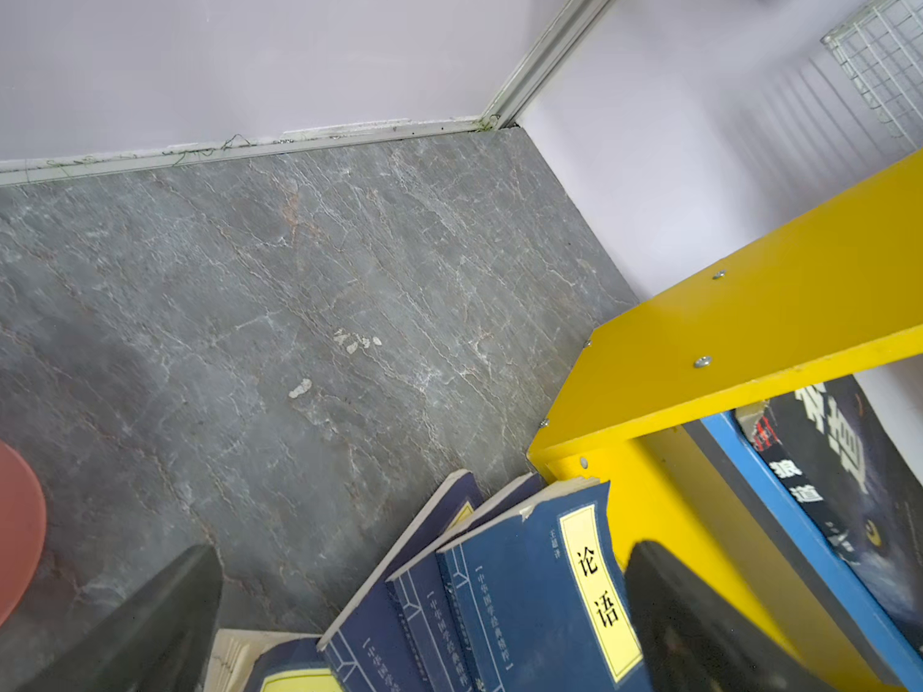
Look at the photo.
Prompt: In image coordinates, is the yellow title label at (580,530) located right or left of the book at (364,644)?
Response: right

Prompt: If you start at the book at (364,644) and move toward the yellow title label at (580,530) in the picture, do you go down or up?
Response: up

